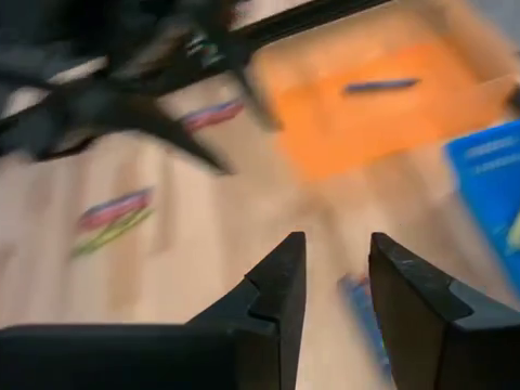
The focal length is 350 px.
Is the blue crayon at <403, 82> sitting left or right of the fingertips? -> right
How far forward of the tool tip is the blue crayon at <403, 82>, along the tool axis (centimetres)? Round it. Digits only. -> 36
